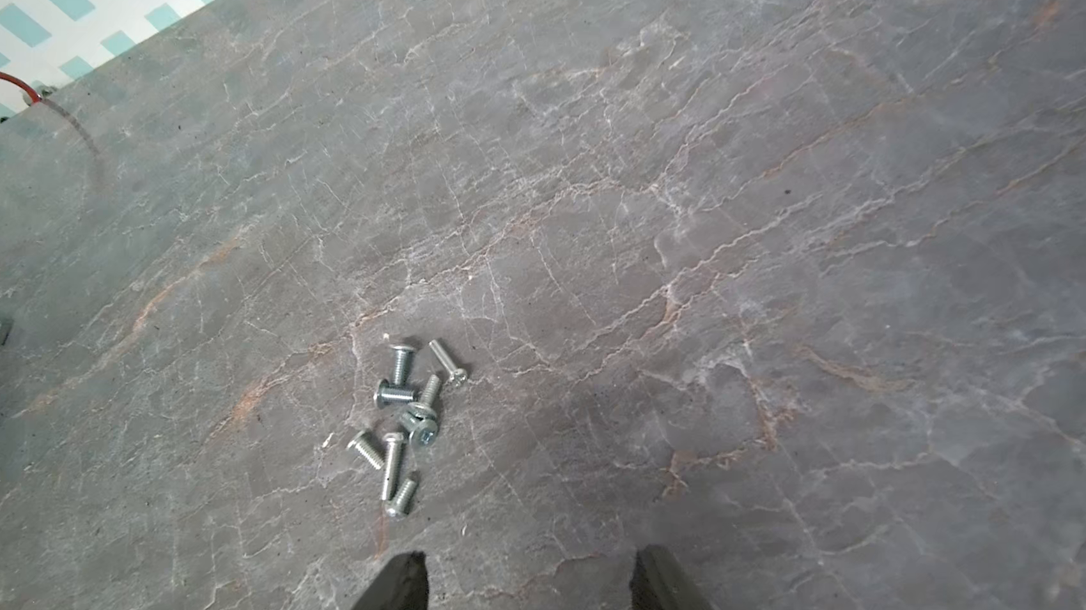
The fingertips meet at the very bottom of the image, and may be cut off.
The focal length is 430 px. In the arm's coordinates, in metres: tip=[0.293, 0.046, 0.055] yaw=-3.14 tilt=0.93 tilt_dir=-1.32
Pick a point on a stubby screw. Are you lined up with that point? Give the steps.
Stubby screw: at (394, 439)
Going straight down, the gripper lands at: (576, 576)
Gap right in the image ~ -0.070 m
Gap up in the image ~ 0.044 m
Image right, in the arm's axes = (cos(yaw), sin(yaw)) = (cos(-3.14), sin(-3.14)) = (-1.000, -0.002)
Image up, in the arm's axes = (-sin(yaw), cos(yaw)) = (0.002, -1.000)
Move = gap right * image right + gap up * image up = -0.070 * (-1.000, -0.002) + 0.044 * (0.002, -1.000) = (0.070, -0.044) m
New position = tip + move = (0.293, 0.046) + (0.070, -0.044) = (0.363, 0.002) m
Distance to move = sqrt(0.070**2 + (-0.044)**2) = 0.083 m
Lined up (within 0.02 m)? 0.083 >= 0.02, so no
